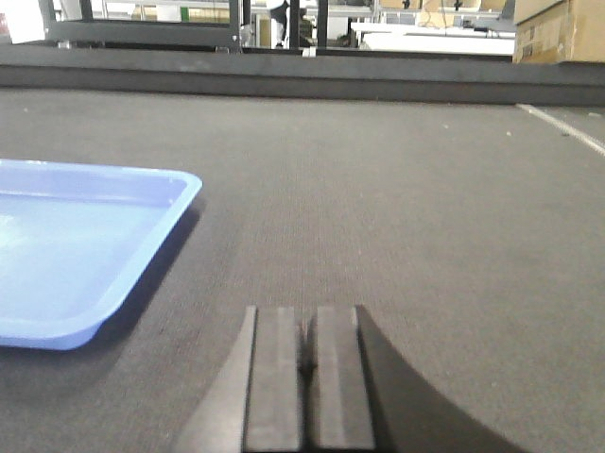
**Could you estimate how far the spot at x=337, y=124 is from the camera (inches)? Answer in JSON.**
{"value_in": 32.1}

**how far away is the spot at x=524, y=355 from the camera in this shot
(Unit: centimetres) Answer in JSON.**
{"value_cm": 30.7}

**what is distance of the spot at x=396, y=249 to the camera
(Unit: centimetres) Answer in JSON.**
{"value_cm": 42.9}

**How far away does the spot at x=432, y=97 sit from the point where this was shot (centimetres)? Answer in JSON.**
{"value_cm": 94.8}

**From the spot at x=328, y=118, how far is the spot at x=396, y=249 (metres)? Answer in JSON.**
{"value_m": 0.465}

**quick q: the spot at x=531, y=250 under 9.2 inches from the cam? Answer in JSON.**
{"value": false}

